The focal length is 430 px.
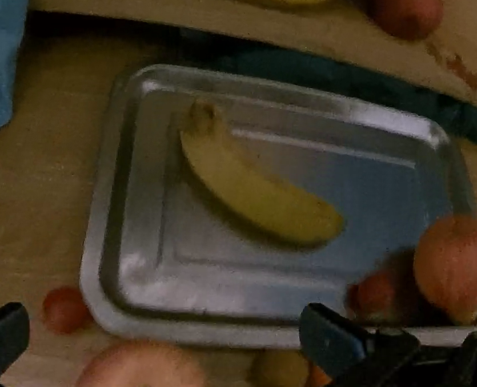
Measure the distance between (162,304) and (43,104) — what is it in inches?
6.80

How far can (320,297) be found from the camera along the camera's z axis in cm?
25.8

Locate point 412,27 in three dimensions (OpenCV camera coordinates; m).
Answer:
(0.150, -0.137, 0.315)

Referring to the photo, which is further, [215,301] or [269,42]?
[269,42]

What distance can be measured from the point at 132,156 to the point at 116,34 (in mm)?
140

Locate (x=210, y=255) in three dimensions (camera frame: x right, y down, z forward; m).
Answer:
(-0.017, 0.037, 0.253)

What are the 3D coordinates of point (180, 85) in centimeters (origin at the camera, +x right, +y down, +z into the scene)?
(-4.3, -8.1, 30.9)

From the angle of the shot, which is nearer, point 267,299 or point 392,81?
point 267,299

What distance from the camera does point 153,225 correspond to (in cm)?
25.4

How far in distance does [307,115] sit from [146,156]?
0.438 ft

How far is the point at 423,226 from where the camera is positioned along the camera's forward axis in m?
0.309

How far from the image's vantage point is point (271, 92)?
32.2 cm

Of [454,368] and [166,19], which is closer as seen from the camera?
[454,368]

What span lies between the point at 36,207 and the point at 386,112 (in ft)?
0.930

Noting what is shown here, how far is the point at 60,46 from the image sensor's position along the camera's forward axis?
0.321 m

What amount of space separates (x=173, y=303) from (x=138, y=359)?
7.1 cm

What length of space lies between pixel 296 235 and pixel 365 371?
17.7cm

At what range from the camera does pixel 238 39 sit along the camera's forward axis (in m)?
0.308

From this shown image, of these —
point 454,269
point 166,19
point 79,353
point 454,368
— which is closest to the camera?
point 454,368

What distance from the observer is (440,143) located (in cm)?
35.5

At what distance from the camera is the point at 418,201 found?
32.1 centimetres

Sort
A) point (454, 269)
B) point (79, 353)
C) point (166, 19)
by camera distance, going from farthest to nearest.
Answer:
point (166, 19), point (454, 269), point (79, 353)

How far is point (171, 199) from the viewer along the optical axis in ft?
0.870
